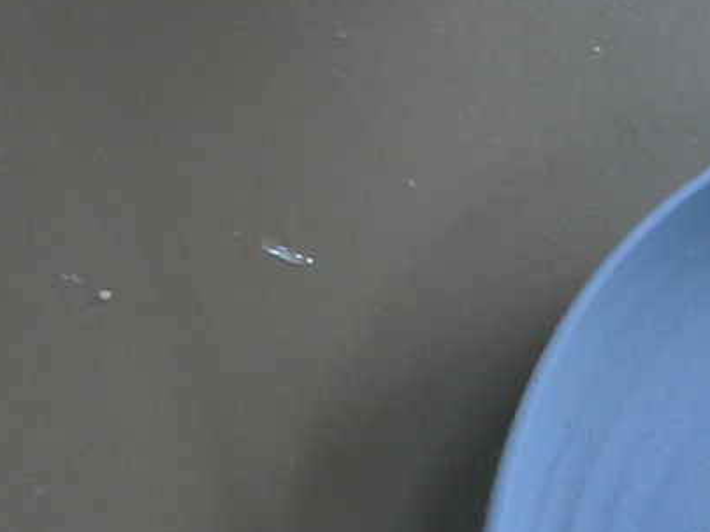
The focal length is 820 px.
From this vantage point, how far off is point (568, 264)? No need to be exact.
About 18 cm.
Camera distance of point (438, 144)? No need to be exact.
Approximately 18 cm.
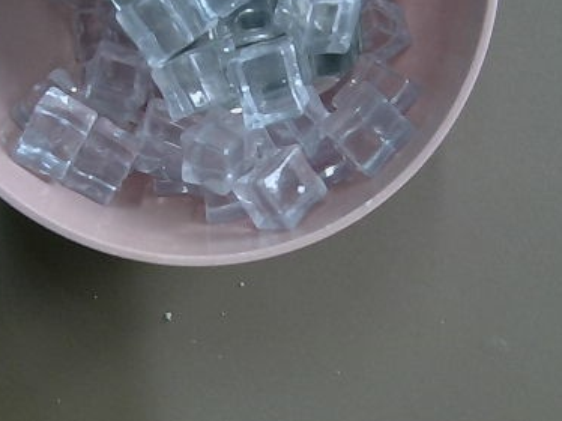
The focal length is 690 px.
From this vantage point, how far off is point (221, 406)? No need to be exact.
About 33 cm.
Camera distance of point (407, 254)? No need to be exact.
Approximately 33 cm.
